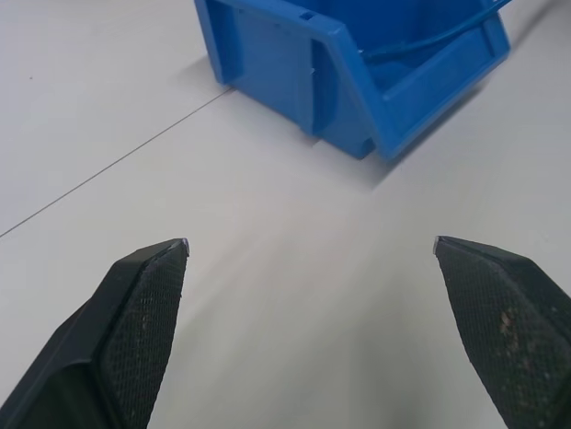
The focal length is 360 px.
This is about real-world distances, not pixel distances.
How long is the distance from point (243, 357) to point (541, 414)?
111 mm

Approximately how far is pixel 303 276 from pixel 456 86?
0.151 metres

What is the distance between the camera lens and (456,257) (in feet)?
0.301

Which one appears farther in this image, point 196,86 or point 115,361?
point 196,86

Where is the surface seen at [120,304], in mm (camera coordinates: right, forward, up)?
(-30, 65, -16)

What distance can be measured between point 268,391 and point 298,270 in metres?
0.057

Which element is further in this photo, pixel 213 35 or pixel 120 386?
pixel 213 35

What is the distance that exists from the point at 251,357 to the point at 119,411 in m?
0.094

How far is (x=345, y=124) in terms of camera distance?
0.682ft

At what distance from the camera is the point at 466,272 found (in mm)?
86

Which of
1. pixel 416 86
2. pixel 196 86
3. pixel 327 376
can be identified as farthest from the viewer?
pixel 196 86

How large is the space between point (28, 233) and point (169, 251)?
0.165 m

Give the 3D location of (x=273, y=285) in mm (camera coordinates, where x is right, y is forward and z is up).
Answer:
(-6, 171, -34)

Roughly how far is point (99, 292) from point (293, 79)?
7.01 inches

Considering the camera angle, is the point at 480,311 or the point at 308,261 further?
the point at 308,261

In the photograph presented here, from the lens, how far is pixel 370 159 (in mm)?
220

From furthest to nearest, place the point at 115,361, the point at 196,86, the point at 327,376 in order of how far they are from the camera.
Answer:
the point at 196,86 > the point at 327,376 > the point at 115,361

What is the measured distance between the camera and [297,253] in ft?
0.596

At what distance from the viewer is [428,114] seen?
206 mm

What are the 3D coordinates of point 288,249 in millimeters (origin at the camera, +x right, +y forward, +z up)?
(1, 184, -18)

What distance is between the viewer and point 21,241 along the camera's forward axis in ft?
0.658

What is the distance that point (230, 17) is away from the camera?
8.88 inches

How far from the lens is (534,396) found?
0.063m
